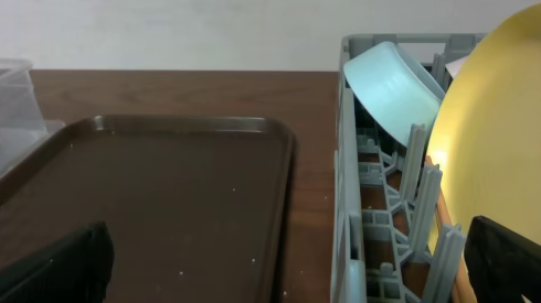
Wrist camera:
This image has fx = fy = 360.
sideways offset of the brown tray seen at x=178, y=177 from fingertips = 11.1 cm to the left.
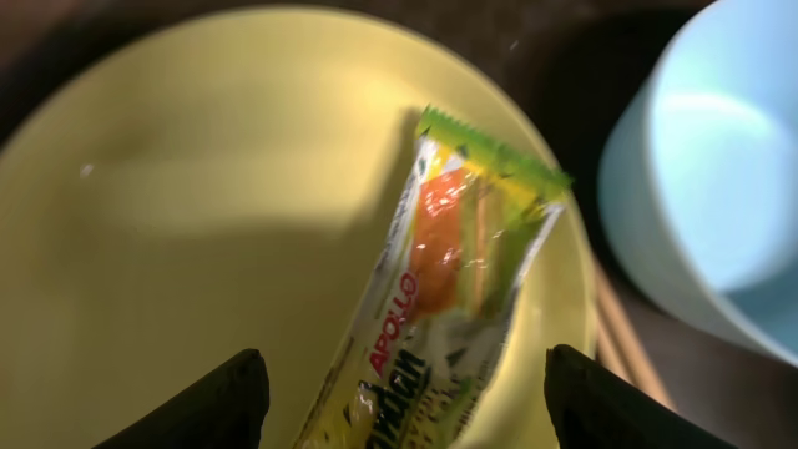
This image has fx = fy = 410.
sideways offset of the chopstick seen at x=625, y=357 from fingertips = 7.9 cm to the right.
